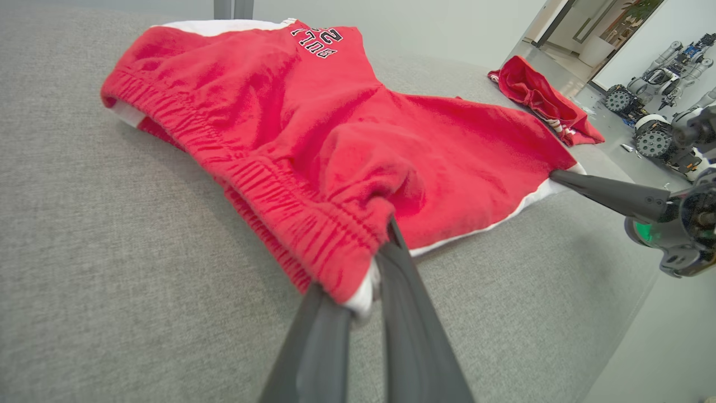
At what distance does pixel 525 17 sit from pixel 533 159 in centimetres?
99.6

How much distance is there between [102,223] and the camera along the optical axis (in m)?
0.124

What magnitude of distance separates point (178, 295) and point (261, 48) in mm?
167

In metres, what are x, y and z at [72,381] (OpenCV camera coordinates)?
(-0.104, 0.069, 0.091)

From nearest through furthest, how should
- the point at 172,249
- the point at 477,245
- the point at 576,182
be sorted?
1. the point at 172,249
2. the point at 477,245
3. the point at 576,182

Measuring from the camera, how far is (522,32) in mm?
980

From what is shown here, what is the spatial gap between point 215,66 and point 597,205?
42.9 centimetres

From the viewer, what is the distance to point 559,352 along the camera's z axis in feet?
0.616

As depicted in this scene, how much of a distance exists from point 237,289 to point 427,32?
896mm

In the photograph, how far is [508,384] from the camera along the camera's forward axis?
15.8 centimetres

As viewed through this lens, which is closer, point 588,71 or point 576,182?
point 576,182

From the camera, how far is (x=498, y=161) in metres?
0.246

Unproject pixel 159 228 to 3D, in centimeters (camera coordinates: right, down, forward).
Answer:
(-9.8, 1.8, 13.2)

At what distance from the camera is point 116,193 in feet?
0.440

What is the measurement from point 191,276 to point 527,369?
20.6cm

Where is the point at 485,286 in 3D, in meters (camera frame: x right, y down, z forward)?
(0.088, 0.066, 0.187)

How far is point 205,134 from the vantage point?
0.452 ft

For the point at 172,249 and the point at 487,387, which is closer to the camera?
the point at 172,249

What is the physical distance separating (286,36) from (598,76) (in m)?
4.572

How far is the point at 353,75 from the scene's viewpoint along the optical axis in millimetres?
259

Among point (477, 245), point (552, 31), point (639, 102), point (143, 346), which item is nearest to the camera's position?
point (143, 346)

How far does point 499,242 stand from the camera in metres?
0.217

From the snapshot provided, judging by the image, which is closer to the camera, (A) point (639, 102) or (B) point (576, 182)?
(B) point (576, 182)
